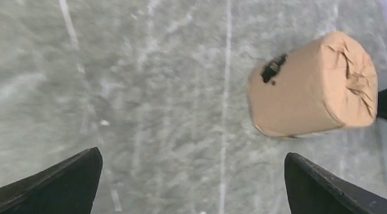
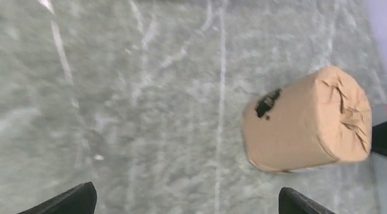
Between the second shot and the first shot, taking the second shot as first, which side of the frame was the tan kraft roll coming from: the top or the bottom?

The bottom.

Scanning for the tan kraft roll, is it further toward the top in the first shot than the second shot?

Yes.

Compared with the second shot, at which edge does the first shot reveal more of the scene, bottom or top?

Bottom.

